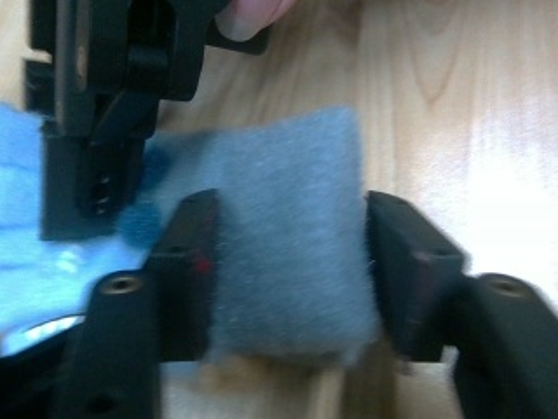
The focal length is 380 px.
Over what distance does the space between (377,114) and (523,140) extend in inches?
1.73

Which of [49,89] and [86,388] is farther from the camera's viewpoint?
[49,89]

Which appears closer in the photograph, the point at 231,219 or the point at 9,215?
the point at 231,219

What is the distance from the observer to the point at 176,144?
11.3 centimetres

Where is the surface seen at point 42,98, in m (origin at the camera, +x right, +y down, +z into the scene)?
(-0.072, -0.034, 0.111)

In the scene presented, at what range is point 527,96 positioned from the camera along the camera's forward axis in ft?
0.408

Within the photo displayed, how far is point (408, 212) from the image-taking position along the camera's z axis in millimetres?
86

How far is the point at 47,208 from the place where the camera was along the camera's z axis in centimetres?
9.2

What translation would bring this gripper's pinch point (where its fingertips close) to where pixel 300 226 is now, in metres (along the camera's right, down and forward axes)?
(0.002, -0.004, -0.036)

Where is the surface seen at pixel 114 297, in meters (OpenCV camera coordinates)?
(-0.027, 0.015, 0.061)

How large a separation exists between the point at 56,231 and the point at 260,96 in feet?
0.274

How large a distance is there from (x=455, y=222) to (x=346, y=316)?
0.191 ft

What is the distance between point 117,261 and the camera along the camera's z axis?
0.101 meters

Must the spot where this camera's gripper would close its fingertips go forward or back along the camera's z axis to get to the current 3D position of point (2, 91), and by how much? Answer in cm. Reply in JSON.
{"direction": "forward", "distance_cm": 5.3}

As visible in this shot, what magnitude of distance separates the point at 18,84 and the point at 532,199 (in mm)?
208

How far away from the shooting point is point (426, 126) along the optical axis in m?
0.126

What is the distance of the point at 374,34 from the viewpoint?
145 millimetres

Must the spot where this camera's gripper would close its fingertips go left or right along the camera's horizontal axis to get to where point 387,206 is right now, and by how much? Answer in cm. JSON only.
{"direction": "right", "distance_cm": 2.2}

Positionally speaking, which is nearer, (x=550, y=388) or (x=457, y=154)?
(x=550, y=388)

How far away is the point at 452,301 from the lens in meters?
0.072

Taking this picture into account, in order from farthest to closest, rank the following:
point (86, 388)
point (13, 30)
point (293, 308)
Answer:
point (13, 30) → point (293, 308) → point (86, 388)

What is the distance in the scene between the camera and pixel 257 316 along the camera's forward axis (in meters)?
0.076

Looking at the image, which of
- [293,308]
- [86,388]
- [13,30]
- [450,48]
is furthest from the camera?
[13,30]

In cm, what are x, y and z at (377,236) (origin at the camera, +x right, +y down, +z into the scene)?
(2.2, 0.6, 8.6)

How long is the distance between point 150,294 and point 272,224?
3.0 cm

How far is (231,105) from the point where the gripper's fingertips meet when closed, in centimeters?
5.8

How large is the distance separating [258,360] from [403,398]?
3.8cm
